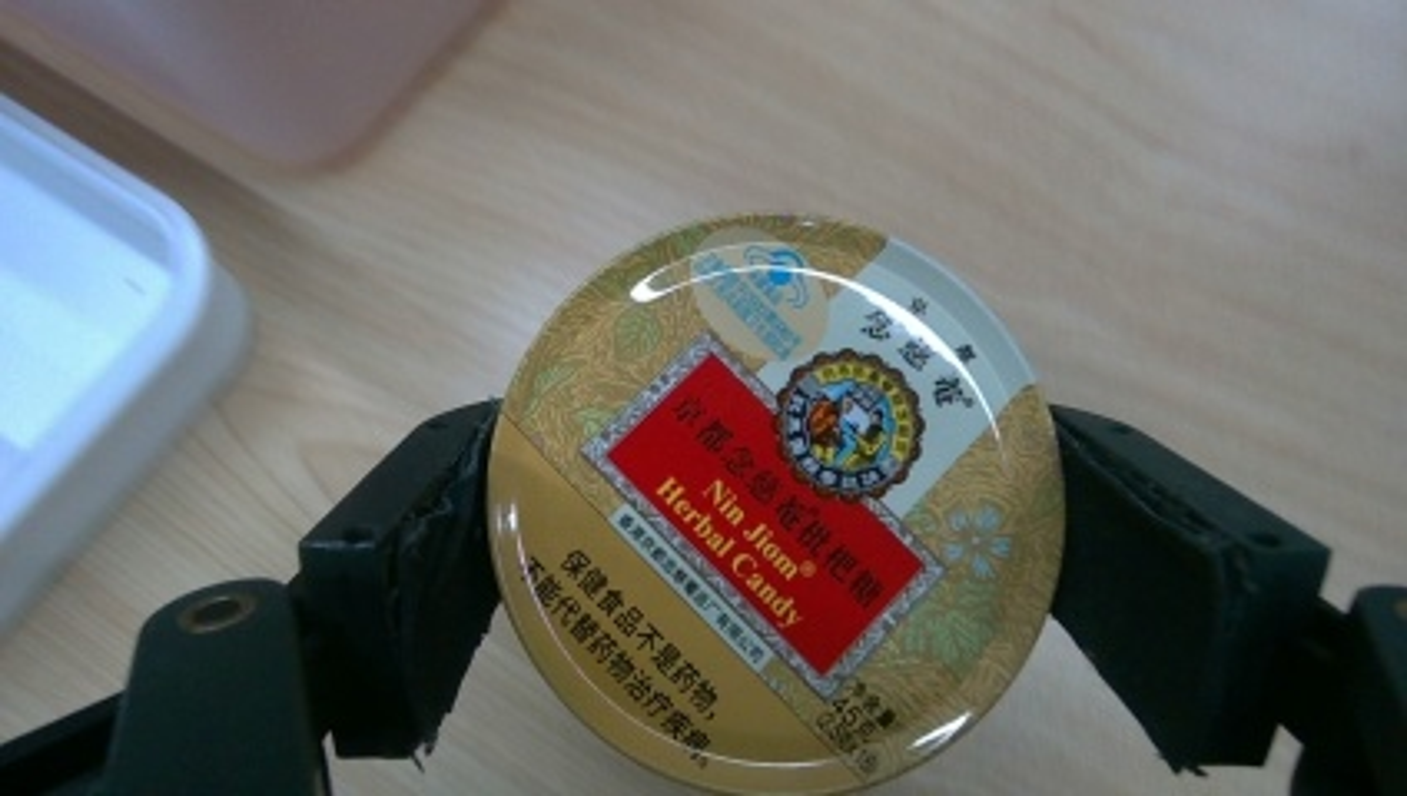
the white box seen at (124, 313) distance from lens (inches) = 7.1
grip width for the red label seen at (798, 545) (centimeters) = 1.3
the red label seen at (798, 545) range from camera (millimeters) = 79
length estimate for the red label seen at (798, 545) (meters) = 0.033
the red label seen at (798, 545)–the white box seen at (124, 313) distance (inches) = 7.5
